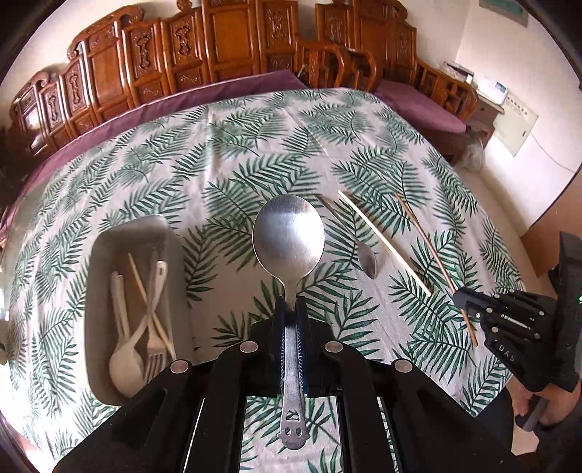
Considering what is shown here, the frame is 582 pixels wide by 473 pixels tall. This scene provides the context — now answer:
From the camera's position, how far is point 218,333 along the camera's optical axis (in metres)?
0.22

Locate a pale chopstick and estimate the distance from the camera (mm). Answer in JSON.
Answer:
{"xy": [383, 240], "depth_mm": 281}

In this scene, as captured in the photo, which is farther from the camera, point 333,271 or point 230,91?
point 230,91

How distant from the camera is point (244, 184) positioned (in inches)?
12.84

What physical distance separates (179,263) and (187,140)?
302mm

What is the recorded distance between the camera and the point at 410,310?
236 millimetres

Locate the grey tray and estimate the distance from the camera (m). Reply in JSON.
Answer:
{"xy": [106, 247], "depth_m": 0.222}

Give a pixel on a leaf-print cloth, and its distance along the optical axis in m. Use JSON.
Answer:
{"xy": [254, 153], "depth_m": 0.367}

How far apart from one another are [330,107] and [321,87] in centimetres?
41.8

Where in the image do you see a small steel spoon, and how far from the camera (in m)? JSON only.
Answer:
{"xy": [367, 258], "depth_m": 0.270}

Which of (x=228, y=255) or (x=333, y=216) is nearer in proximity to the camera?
(x=228, y=255)

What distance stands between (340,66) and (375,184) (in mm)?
537

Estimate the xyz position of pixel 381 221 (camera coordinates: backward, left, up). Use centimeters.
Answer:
(-30.0, -12.9, 3.7)

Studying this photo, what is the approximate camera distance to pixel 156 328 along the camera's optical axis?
20.8 cm

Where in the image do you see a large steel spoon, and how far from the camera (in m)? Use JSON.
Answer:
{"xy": [287, 237], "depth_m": 0.136}

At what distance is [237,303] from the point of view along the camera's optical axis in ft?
0.78

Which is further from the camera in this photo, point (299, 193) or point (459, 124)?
point (459, 124)

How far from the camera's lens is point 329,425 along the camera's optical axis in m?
0.17

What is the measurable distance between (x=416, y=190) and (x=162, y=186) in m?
0.44

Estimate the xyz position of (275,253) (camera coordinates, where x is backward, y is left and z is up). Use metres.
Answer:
(-0.135, 0.009, -0.003)

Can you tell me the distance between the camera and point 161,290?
0.763 ft

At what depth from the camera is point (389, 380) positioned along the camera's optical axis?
64 millimetres
